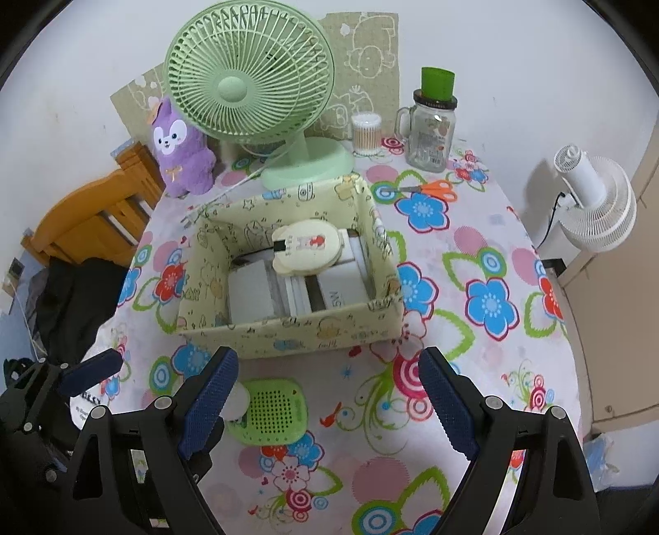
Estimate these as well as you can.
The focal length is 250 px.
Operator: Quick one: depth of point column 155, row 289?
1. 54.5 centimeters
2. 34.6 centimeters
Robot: 2
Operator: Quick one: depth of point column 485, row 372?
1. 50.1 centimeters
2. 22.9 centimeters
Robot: 2
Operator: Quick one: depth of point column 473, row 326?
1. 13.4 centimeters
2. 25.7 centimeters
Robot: 2
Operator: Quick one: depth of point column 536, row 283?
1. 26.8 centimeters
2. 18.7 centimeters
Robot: 1
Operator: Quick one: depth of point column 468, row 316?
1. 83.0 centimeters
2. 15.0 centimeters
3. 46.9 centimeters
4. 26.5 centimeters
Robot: 4
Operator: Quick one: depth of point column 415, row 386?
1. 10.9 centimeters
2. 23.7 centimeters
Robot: 2
